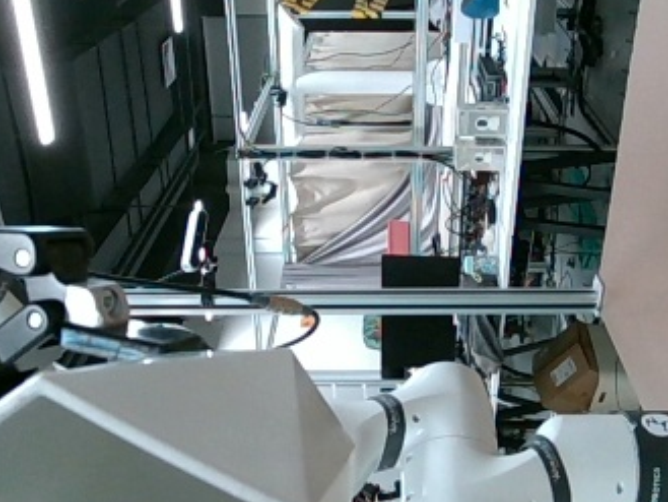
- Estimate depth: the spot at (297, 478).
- 14 centimetres.
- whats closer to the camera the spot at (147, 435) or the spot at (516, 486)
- The spot at (147, 435).
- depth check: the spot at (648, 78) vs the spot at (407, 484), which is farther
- The spot at (648, 78).
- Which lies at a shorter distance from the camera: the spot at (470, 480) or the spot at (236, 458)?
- The spot at (236, 458).
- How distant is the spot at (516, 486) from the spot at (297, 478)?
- 77 centimetres.
